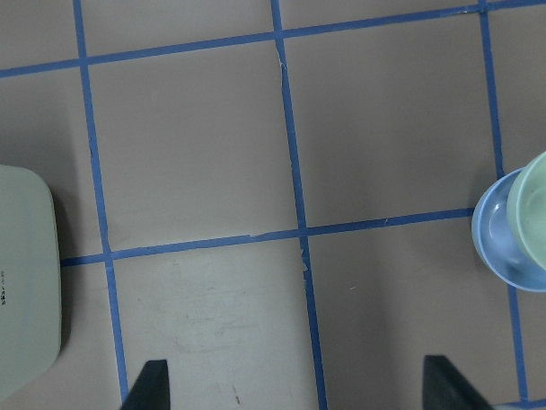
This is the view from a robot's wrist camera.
<question>gap between jaw tips and the blue bowl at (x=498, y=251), in mm?</question>
<answer>383 mm</answer>
